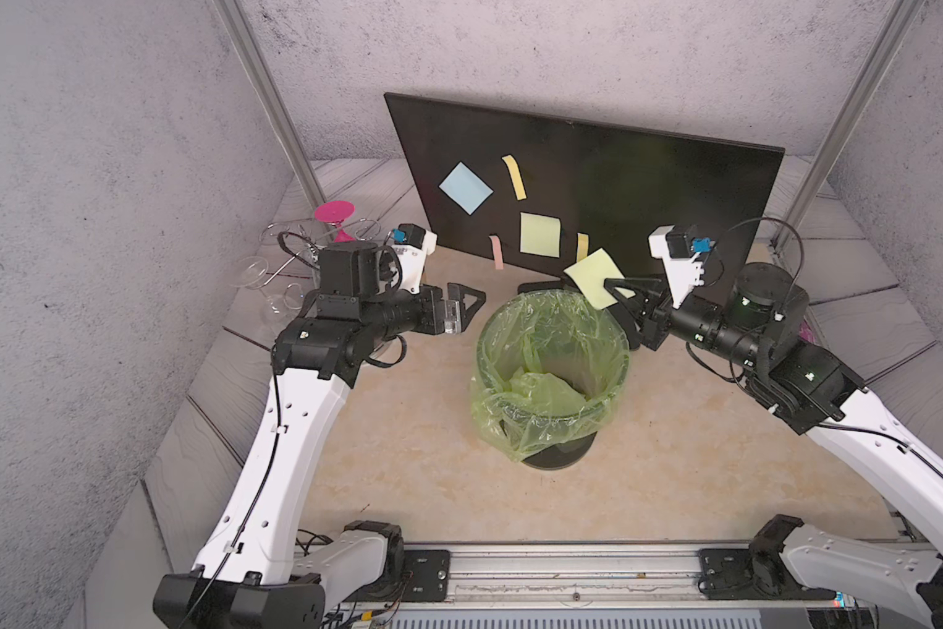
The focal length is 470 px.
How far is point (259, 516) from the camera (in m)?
0.394
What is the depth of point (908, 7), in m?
0.813
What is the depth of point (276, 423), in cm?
43.4
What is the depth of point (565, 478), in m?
0.845
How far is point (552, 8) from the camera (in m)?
0.842
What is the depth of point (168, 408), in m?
0.694
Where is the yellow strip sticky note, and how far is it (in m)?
(520, 189), 0.772 m
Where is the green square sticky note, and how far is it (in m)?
(540, 234), 0.829 m
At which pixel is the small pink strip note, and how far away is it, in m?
(498, 255), 0.932 m
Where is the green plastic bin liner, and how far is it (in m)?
(552, 363), 0.883 m
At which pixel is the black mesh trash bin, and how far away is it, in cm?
(550, 363), 88.4 cm
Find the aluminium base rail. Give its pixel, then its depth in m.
(439, 576), 0.740 m
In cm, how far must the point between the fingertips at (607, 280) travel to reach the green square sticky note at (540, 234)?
23.5
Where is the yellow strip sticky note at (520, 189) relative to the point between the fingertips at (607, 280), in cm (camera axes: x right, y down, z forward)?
-12.1, -14.9, 14.8
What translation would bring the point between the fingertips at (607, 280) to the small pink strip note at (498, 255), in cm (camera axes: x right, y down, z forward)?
-16.9, -4.7, 30.7
